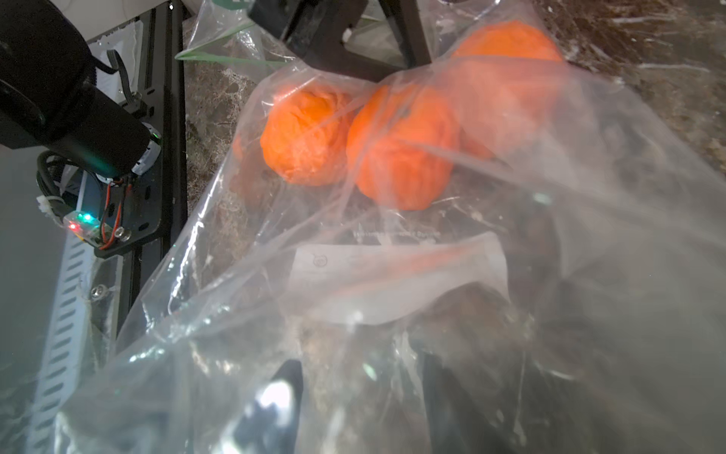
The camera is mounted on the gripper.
**Question:** In the gripper's camera frame: up or down to point at the orange at pixel (306, 128)?
**Answer:** Up

**Question:** Please report the left/right offset of the orange at pixel (306, 128) from the gripper.
**Answer:** 39 millimetres to the left

**Question:** What distance is the orange at pixel (306, 128) from the camera at?
**Answer:** Around 171 millimetres

